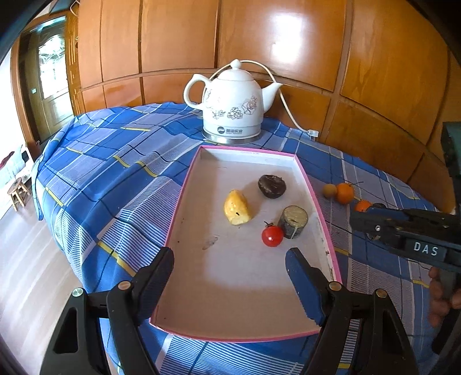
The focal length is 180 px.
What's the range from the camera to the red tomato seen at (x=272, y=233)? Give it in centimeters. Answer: 19.7
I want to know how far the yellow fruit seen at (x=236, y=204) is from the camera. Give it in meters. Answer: 0.220
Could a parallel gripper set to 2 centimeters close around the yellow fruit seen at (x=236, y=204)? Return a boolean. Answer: False
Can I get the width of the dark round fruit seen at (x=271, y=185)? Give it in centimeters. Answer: 4.2
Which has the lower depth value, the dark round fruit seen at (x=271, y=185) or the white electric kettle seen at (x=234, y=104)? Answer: dark round fruit
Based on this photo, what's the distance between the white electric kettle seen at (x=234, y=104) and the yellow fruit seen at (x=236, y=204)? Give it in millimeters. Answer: 237
